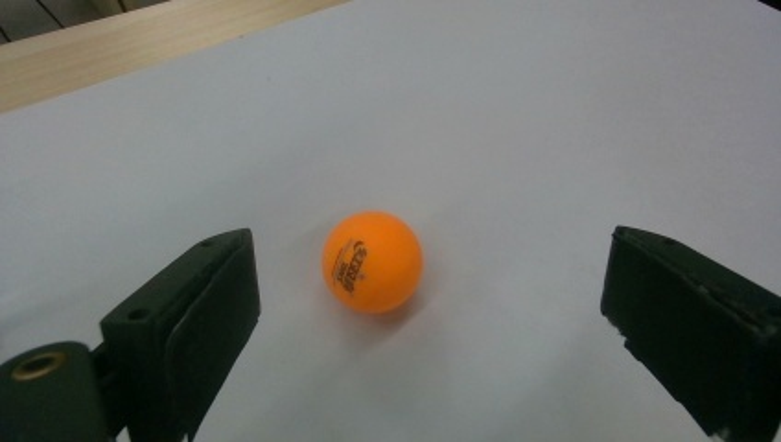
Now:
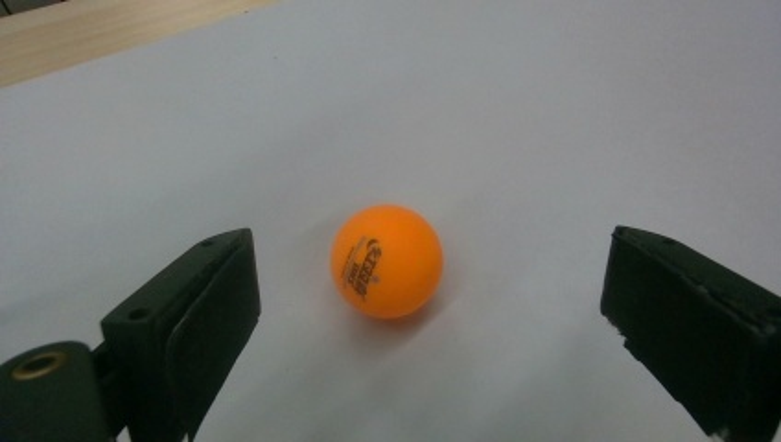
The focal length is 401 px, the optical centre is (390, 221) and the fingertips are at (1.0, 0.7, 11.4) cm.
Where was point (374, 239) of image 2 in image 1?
[360, 241]
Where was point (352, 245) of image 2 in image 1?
[341, 247]
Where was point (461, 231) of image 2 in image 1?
[442, 234]
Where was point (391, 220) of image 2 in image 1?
[375, 224]
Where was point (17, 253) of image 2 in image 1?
[27, 263]
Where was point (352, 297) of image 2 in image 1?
[341, 293]
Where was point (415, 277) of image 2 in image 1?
[397, 275]
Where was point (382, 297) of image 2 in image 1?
[367, 293]
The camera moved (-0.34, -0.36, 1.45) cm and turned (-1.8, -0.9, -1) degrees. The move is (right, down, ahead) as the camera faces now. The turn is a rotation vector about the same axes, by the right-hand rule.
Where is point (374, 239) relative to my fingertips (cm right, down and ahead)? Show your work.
Same point in image 1: (360, 241)
Lens distortion: small, but the point shifts too little to triangulate reliably
Depth ~ 12.7 cm
Right of the camera = (x - centre x) * depth / focal length = (374 - 390) * 12.7 / 401 = -0.5 cm
Down from the camera = (y - centre y) * depth / focal length = (239 - 221) * 12.7 / 401 = 0.6 cm
From the fingertips = (right, down, depth) - fingertips = (-0.5, 0.6, 12.7) - (1.0, 0.7, 11.4) = (-1.5, -0.1, 1.3) cm
If I closed now, would that point be between the fingertips? maybe
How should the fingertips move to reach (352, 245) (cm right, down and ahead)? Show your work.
Same point in image 1: (341, 247)
Lens distortion: small, but the point shifts too little to triangulate reliably
Depth ~ 12.9 cm
Right of the camera = (x - centre x) * depth / focal length = (352 - 390) * 12.9 / 401 = -1.2 cm
Down from the camera = (y - centre y) * depth / focal length = (245 - 221) * 12.9 / 401 = 0.8 cm
From the fingertips = (right, down, depth) - fingertips = (-1.2, 0.8, 12.9) - (1.0, 0.7, 11.4) = (-2.2, 0.1, 1.5) cm
If I closed now, would that point be between the fingertips? maybe
